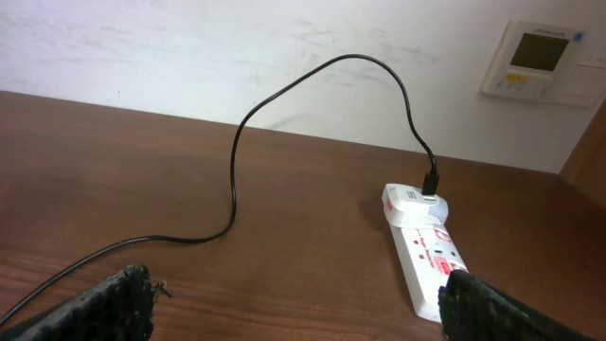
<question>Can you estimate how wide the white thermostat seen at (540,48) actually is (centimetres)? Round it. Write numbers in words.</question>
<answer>Fourteen centimetres.</answer>
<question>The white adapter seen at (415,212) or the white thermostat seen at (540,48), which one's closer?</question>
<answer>The white adapter.</answer>
